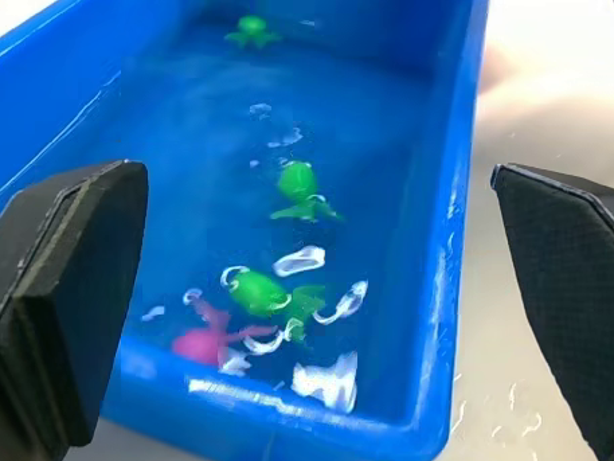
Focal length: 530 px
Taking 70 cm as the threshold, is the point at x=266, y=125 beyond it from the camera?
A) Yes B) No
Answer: B) No
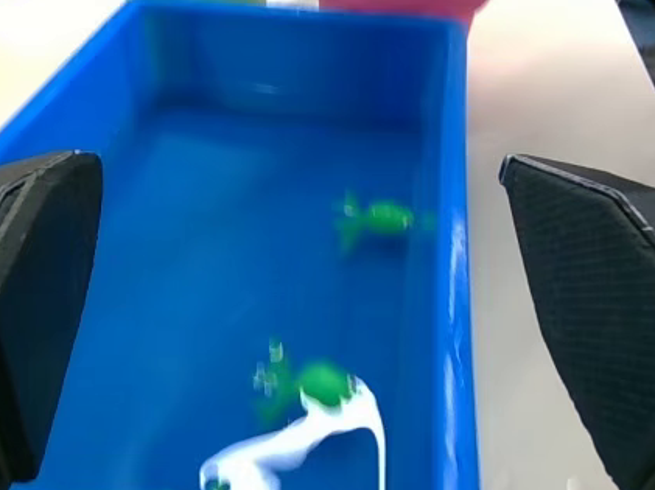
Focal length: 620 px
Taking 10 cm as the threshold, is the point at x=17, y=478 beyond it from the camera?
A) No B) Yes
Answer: A) No
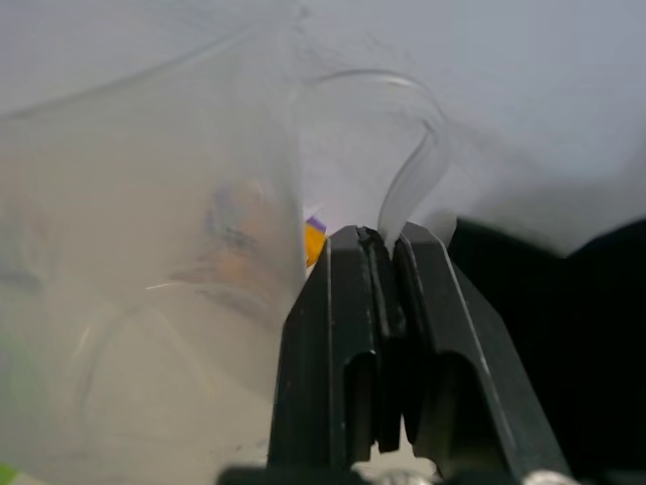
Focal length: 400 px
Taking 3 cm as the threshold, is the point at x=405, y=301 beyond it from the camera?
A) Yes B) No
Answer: A) Yes
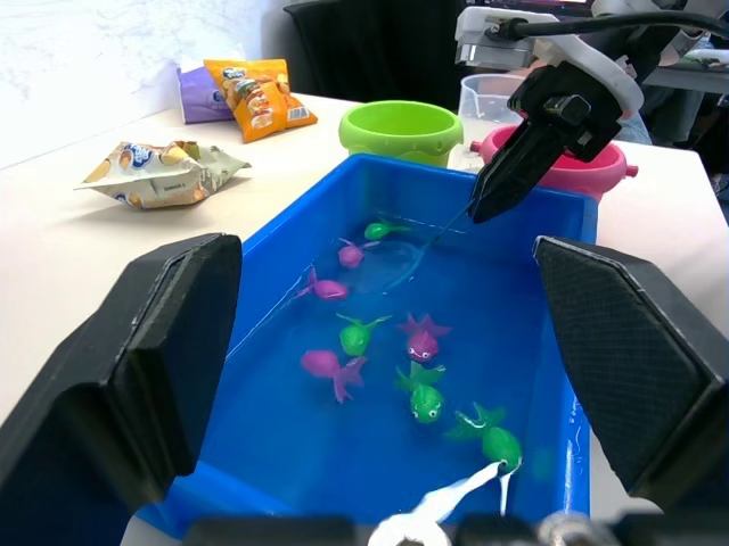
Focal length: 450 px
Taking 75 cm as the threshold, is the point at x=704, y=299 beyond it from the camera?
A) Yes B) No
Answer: B) No
